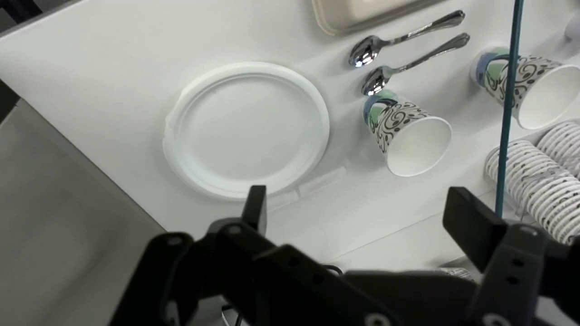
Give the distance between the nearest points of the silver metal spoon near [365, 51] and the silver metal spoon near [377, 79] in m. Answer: 0.020 metres.
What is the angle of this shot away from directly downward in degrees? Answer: 40°.
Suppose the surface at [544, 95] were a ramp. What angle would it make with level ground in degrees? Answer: 5°.
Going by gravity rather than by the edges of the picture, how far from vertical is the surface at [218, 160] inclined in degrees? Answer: 89°.
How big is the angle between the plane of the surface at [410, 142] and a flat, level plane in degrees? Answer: 2°.
